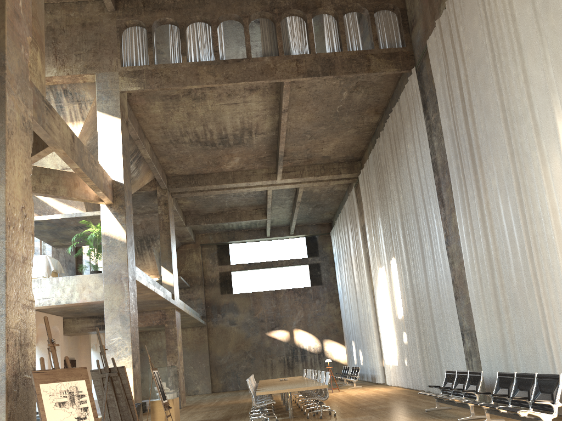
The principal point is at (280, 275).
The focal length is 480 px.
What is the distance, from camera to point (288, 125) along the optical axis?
54.8 ft

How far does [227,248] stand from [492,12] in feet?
71.8

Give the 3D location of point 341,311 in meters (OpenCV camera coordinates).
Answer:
(3.46, 2.07, 27.76)

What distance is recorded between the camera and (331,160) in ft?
65.9

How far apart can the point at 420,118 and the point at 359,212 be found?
8.58m

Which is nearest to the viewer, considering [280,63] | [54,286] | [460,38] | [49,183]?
[460,38]

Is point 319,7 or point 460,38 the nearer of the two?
point 460,38

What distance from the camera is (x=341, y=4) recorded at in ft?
43.9

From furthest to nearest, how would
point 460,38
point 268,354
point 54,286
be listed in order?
point 268,354
point 54,286
point 460,38

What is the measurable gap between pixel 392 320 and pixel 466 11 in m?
10.2

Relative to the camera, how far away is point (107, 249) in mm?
11929

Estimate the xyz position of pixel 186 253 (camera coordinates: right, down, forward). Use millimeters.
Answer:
(-5640, -1319, 28734)

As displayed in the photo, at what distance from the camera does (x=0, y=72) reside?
529 centimetres

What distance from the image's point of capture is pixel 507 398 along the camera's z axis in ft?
24.9

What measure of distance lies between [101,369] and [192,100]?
1014cm

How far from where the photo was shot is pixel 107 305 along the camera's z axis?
1169 cm

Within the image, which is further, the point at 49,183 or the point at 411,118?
the point at 411,118

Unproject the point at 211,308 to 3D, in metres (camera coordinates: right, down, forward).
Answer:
(-4.14, 1.97, 28.53)

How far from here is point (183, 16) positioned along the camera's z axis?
1316 cm

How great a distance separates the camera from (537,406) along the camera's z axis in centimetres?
683

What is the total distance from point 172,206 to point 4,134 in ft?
51.0

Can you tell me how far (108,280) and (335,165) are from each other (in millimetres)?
11735

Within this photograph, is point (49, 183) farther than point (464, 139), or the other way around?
point (49, 183)
